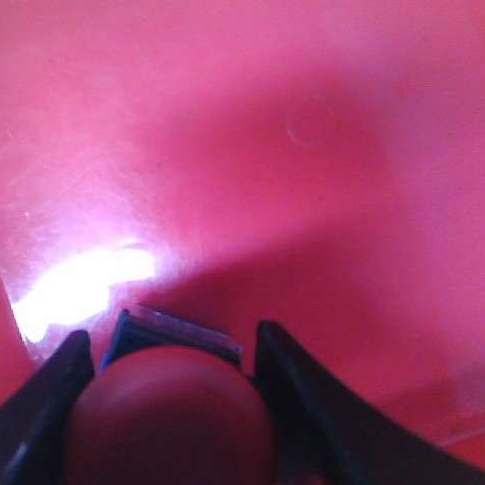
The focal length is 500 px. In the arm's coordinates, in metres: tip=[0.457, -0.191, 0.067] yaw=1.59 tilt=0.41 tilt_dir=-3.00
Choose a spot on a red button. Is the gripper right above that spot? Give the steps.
Red button: at (171, 413)
Where the gripper would land: (182, 367)
Error right in the picture: about 0.000 m
Error up in the picture: about 0.000 m
Picture right, in the arm's axes = (cos(yaw), sin(yaw)) = (cos(1.59), sin(1.59)) = (-0.019, 1.000)
Picture up, in the arm's axes = (-sin(yaw), cos(yaw)) = (-1.000, -0.019)
Move = error right * picture right + error up * picture up = 0.000 * (-0.019, 1.000) + 0.000 * (-1.000, -0.019) = (0.000, 0.000) m
Goal = tip + move = (0.457, -0.191) + (0.000, 0.000) = (0.457, -0.191) m
Length of the move = sqrt(0.000^2 + 0.000^2) = 0.000 m
Lined up (within 0.02 m)? 0.000 < 0.02, so yes
